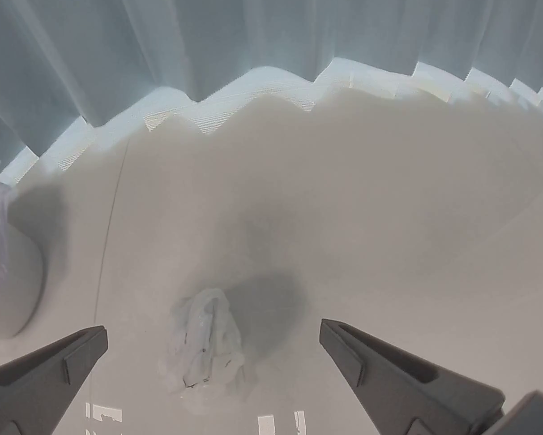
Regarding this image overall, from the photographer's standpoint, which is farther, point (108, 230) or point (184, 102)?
point (184, 102)

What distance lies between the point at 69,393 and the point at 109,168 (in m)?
0.367

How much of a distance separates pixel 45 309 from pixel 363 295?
0.387 m

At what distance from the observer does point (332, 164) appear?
0.979ft

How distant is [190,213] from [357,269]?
0.650 feet

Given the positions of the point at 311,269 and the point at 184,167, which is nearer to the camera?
the point at 311,269

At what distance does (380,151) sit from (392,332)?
22.3cm

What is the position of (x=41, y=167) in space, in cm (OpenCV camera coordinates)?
(-48.9, -11.2, 33.7)

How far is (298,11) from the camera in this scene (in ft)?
0.956

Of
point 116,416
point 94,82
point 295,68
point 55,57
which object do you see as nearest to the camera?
point 116,416

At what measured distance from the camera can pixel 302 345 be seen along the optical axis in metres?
0.198

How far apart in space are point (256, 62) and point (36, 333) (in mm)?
587

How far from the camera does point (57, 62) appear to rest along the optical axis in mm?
223

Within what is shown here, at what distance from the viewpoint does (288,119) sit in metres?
0.343

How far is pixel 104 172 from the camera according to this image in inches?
12.31

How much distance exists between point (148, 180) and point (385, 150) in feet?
1.104

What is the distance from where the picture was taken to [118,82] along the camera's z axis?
1.056 ft

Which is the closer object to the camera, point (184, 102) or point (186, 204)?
point (186, 204)

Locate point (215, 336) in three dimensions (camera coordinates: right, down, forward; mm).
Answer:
(-35, 80, 142)

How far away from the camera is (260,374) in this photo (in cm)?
18.5

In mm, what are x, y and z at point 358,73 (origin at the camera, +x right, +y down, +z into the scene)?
(179, -270, 403)

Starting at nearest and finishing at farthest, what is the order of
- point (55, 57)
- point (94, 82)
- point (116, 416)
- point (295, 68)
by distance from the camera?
point (116, 416)
point (55, 57)
point (94, 82)
point (295, 68)

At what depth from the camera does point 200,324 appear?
147mm
